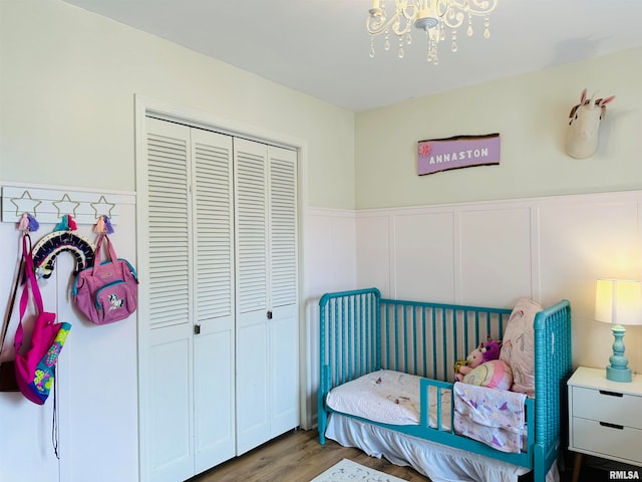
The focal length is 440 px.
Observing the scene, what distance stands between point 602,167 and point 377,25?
62.5 inches

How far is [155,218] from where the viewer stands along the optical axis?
7.69 ft

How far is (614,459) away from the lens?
2227 millimetres

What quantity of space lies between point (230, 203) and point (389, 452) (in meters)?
1.86

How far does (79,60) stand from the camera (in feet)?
6.70

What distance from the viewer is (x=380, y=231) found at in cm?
355

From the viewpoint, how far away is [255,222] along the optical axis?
9.50ft

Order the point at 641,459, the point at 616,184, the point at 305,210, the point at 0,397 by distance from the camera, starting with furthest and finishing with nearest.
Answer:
the point at 305,210, the point at 616,184, the point at 641,459, the point at 0,397

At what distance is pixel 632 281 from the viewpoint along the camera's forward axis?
7.71 ft

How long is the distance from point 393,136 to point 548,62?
3.83 ft

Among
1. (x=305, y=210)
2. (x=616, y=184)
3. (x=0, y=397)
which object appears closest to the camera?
(x=0, y=397)

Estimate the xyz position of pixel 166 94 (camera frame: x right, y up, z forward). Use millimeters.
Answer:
(-837, 789, 2375)

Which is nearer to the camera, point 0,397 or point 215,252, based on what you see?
point 0,397

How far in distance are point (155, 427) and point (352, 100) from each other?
259cm

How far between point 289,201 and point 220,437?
1596 millimetres

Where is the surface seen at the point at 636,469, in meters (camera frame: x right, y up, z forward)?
(1.78, -1.29, 2.48)

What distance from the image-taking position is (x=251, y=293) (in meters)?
2.87

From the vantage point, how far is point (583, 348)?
2650 millimetres

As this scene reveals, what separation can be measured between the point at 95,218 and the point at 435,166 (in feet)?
7.53

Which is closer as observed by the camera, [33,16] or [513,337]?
[33,16]

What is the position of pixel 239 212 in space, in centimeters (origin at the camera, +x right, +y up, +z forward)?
(-52, 18, 279)

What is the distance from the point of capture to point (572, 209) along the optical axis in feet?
8.80
